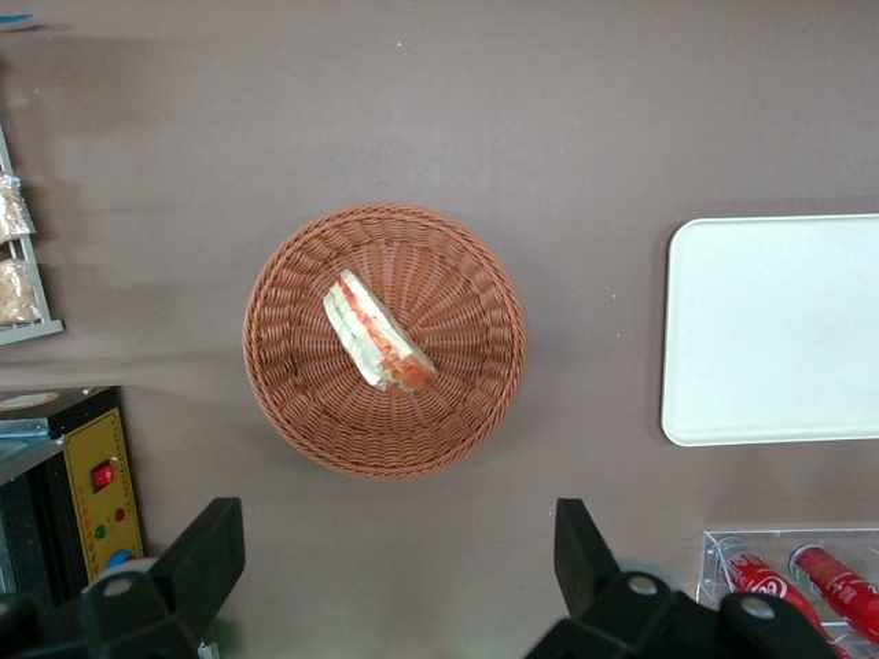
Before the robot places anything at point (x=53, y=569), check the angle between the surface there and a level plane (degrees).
31°

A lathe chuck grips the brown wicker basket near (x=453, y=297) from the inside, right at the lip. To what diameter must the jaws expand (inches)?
10.7 in

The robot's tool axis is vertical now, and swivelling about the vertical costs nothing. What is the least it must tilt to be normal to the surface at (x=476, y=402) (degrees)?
48°

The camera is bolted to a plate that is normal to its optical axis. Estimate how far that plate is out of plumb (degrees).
80°

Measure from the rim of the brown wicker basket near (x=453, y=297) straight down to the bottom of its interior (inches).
1.8 in

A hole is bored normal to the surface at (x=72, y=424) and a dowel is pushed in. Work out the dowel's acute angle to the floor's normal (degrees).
89°

